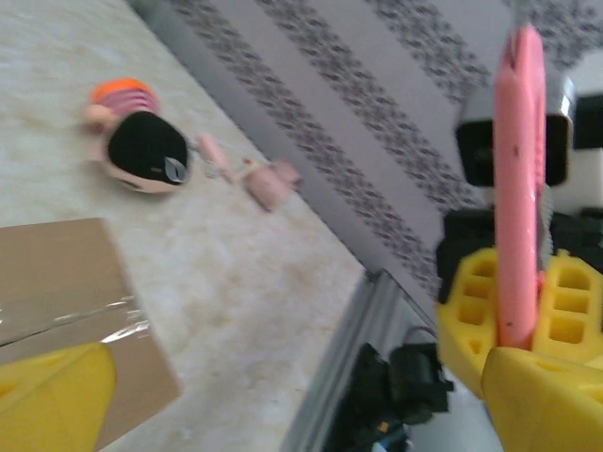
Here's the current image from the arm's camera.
Need the farther of the doll seen at [141, 151] and the knife seen at [519, 188] from the camera. Use a full sentence.
In this photo, of the doll seen at [141, 151] and the knife seen at [519, 188], the more distant one is the doll.
How far from the camera would you say the surface at [371, 160] is? Report lengths in centimetres. Use a full sentence.
The distance between the camera and the surface at [371, 160] comes out to 70.9 cm.
Distance, the doll seen at [141, 151] to the knife seen at [519, 188]? Report lengths in centimetres. Use a full sentence.
The straight-line distance between the doll seen at [141, 151] and the knife seen at [519, 188] is 41.1 cm.
How far apart, point to point, are the surface at [356, 405] and the surface at [161, 36]? Report lengths in centimetres. Use a full sentence.
The surface at [356, 405] and the surface at [161, 36] sit about 78.9 cm from each other.
What's the depth of the surface at [161, 36] in this frame? Report lengths in centimetres. Use a full sentence.
In this image, the depth of the surface at [161, 36] is roughly 77.0 cm.
Am I right that the surface at [71, 331] is closer to the camera than the surface at [464, 121], or not? Return a boolean.
false
Please tell me the depth of the surface at [572, 61] as seen from the camera. Report lengths in centimetres. Use a full sentence.
The estimated depth of the surface at [572, 61] from the camera is 52.5 cm.
